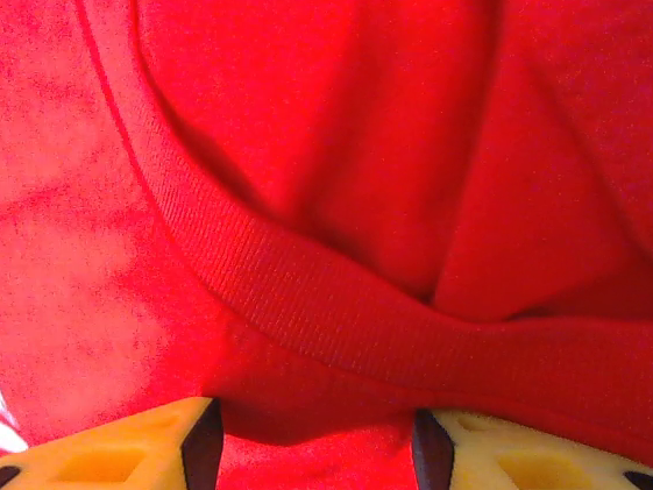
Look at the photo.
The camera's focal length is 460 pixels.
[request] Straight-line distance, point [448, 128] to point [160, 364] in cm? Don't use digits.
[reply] eight centimetres
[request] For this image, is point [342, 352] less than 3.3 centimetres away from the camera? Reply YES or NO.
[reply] NO
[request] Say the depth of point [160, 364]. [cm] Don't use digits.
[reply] eleven centimetres
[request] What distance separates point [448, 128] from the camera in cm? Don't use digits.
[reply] seven centimetres
